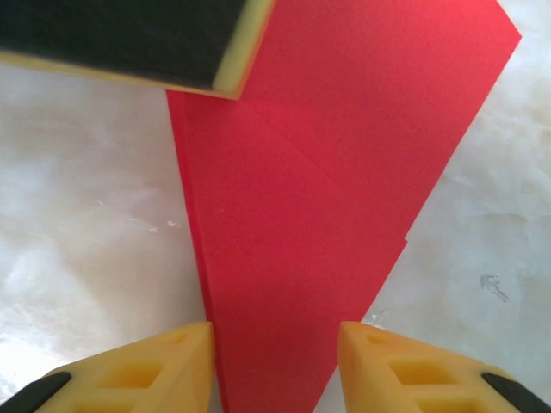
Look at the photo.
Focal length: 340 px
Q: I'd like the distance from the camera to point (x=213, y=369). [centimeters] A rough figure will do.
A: roughly 9 centimeters
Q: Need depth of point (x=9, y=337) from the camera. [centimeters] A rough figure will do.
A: roughly 9 centimeters
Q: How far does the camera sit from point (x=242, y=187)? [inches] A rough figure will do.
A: roughly 4 inches
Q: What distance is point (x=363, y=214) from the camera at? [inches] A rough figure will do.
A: roughly 4 inches
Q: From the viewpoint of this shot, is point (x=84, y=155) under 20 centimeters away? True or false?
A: true
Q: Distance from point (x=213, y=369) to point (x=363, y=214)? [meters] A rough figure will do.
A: roughly 0.06 meters
